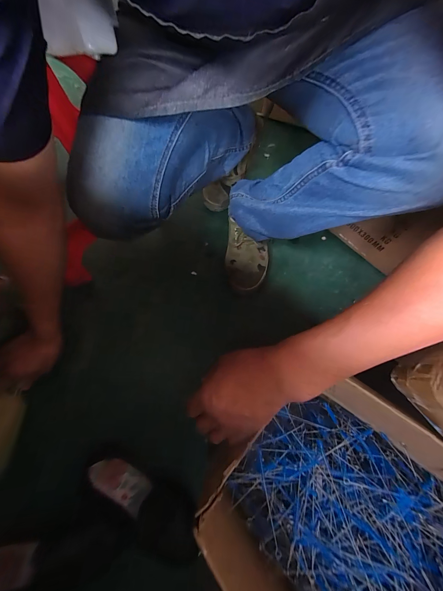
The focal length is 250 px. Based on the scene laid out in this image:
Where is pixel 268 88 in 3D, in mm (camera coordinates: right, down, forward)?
(54, -236, 284)

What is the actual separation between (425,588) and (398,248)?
0.529 meters

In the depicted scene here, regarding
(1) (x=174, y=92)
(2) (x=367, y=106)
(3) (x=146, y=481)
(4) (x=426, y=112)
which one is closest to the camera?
(4) (x=426, y=112)

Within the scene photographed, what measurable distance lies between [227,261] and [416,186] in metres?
0.391

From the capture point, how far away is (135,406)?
0.513 metres

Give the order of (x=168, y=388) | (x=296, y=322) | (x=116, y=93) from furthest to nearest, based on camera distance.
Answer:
(x=296, y=322)
(x=168, y=388)
(x=116, y=93)

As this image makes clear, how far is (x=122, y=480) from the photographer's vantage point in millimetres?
434

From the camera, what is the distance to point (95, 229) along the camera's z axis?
15.19 inches

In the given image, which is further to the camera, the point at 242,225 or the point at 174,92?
the point at 242,225

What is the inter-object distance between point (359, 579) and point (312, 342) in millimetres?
325

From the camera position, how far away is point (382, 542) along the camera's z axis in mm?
321

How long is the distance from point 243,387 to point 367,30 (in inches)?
14.99

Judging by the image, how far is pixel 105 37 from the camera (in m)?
0.321

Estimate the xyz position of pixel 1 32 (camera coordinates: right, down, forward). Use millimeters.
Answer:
(-156, -186, 176)

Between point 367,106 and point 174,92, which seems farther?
point 174,92

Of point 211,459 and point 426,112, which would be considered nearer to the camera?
point 426,112

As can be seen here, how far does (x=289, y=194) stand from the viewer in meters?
0.417

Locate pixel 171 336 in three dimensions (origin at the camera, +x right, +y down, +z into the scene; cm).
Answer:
(-11.5, 9.6, 57.7)

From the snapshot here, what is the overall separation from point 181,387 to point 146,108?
483 mm

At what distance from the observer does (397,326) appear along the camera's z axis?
0.198 metres

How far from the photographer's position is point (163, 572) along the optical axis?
1.260ft

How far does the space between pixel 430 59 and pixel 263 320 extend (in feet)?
1.560

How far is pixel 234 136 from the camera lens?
1.834ft
